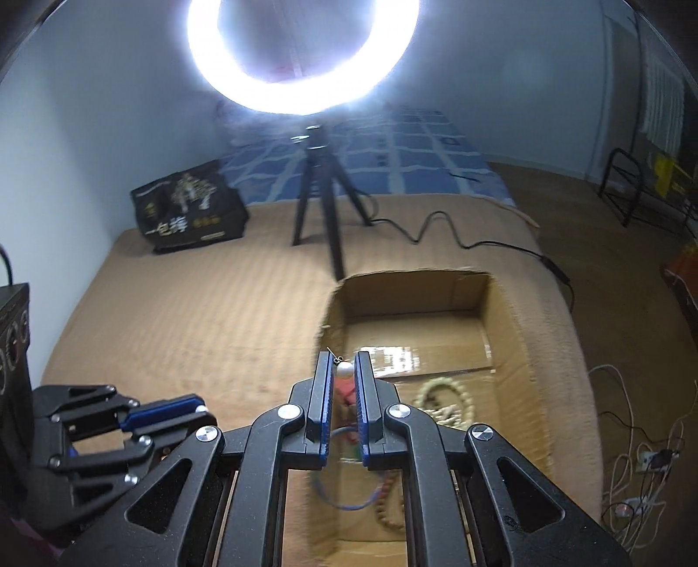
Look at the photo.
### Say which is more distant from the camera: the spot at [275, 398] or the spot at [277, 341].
the spot at [277, 341]

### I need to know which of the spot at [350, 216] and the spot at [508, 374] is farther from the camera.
the spot at [350, 216]

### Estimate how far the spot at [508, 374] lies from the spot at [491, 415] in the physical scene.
4.3 cm

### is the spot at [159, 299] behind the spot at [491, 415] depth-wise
yes

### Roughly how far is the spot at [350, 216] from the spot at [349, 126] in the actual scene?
68.9 cm

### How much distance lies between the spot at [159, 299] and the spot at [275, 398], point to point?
29.5 cm

